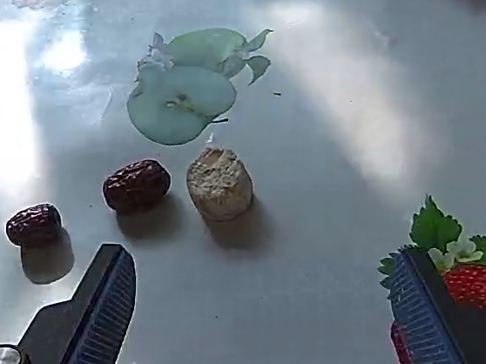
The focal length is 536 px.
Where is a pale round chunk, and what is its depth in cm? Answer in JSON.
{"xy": [219, 184], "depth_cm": 23.0}
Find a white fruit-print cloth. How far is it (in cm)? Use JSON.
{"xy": [312, 91], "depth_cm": 28.7}
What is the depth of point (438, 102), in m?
0.272
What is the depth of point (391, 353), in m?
0.191
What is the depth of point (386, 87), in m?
0.284
